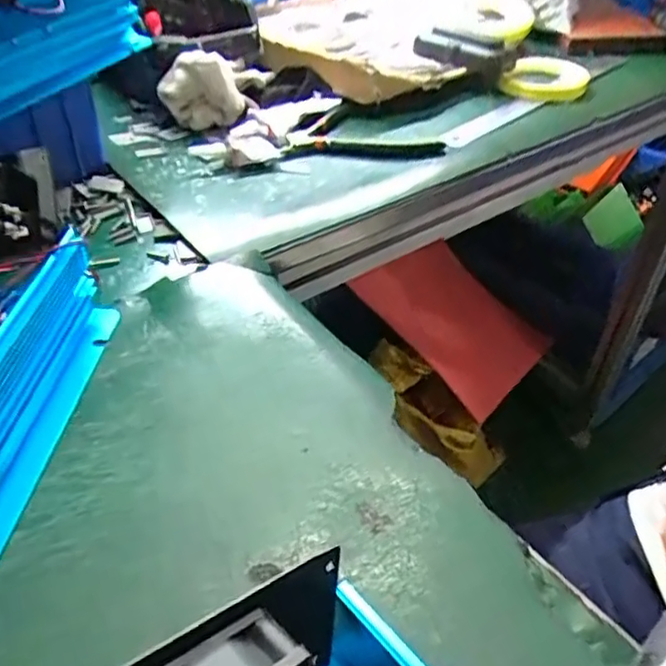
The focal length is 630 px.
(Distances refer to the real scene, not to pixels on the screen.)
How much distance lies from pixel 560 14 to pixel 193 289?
23.02 inches

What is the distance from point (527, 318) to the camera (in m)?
1.164

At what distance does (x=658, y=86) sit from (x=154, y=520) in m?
0.657

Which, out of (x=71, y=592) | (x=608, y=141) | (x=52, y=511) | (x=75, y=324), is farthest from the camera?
(x=608, y=141)

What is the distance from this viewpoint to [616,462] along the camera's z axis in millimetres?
1285

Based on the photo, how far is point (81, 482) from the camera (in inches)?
11.31

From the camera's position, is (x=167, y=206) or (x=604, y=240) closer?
(x=167, y=206)

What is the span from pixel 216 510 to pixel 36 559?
0.242ft

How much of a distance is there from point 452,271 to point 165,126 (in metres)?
0.657

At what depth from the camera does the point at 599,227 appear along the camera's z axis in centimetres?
110.6

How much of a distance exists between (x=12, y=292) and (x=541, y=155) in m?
0.442

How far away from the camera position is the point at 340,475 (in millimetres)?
297

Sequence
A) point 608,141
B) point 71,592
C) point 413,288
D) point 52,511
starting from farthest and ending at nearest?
point 413,288 → point 608,141 → point 52,511 → point 71,592

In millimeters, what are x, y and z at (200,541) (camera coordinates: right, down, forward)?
(-56, 89, 269)

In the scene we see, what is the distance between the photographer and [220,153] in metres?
0.503

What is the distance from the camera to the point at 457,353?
1.186m

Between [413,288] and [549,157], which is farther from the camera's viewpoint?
[413,288]

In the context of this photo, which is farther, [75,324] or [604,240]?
[604,240]

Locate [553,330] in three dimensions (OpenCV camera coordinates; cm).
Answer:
(41.2, -0.4, 118.1)

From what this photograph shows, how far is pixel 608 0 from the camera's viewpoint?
71.8cm

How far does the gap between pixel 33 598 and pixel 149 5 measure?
0.451m

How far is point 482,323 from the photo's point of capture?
118.6 cm

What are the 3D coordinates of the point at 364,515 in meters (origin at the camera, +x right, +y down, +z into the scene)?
(0.014, 0.081, 0.280)
